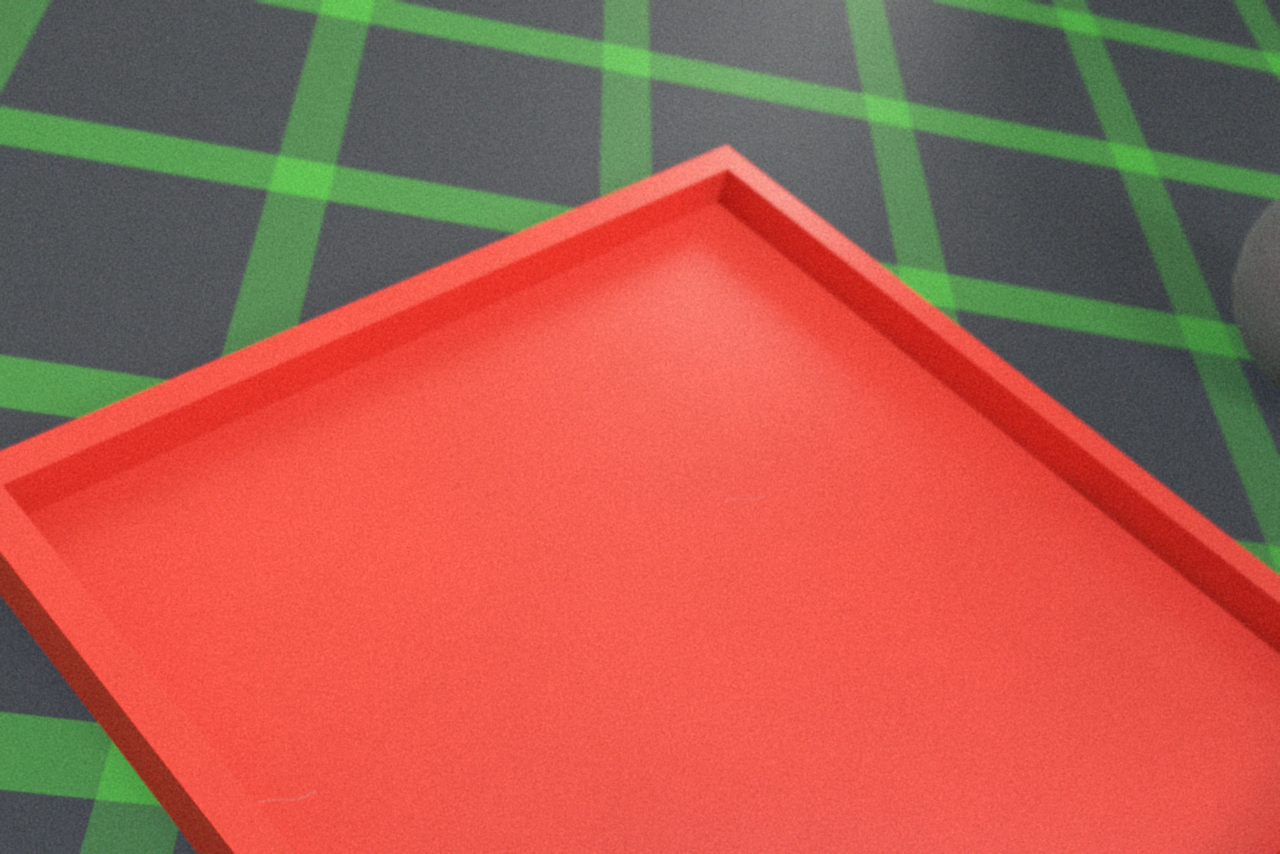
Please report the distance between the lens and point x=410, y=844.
Its depth is about 153 mm.
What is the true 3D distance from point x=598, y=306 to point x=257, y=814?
Around 100 mm, point to point.
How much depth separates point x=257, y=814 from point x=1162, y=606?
Estimated 59 mm.
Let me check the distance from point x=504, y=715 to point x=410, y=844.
Best guess: 19 mm.
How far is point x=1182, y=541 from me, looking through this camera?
Its depth is about 205 mm.
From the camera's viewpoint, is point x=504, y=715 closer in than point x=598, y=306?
yes
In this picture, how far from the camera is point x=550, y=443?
About 197 mm.
